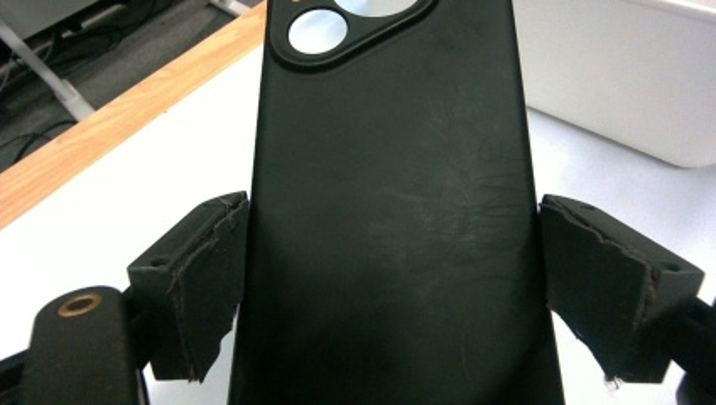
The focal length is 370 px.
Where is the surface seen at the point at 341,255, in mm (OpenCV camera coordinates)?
(-4, 12, 87)

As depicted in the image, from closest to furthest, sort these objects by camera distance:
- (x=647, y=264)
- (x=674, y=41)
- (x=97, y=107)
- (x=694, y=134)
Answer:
(x=647, y=264)
(x=674, y=41)
(x=694, y=134)
(x=97, y=107)

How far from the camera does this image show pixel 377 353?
8.1cm

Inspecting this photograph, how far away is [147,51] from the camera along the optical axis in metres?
1.537

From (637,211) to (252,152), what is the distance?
257 mm

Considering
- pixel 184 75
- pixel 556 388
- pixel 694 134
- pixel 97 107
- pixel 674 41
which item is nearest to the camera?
pixel 556 388

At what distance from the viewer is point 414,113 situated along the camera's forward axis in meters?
0.094

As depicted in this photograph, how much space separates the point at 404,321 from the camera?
0.082m

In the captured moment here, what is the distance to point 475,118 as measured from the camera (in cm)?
9.3

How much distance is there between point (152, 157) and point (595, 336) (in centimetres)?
30.7

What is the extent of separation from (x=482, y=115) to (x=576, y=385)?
15.2 centimetres

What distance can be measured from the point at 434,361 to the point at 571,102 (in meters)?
0.224

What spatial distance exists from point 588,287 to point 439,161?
4.2 cm

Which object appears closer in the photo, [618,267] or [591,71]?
[618,267]

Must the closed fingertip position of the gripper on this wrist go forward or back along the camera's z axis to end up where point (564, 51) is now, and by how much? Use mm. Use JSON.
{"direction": "forward", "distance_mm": 103}

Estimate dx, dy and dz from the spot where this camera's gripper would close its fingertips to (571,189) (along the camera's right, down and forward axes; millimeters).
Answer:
(124, -16, 115)

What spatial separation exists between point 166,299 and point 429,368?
0.055m

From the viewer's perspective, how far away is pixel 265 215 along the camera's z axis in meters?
0.092

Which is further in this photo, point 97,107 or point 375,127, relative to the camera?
point 97,107

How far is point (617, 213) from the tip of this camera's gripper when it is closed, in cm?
17.7

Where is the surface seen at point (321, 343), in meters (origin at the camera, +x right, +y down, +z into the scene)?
(-0.008, 0.031, 0.081)

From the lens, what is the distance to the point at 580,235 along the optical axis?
0.074 metres

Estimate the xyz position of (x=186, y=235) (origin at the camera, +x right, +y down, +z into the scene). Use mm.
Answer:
(-35, 7, 75)

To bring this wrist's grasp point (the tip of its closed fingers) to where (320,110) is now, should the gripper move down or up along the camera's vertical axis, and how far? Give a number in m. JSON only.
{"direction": "up", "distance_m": 0.031}

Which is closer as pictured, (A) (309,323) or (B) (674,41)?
(A) (309,323)

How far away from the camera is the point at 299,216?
8.9 cm

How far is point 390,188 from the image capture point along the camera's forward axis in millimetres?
90
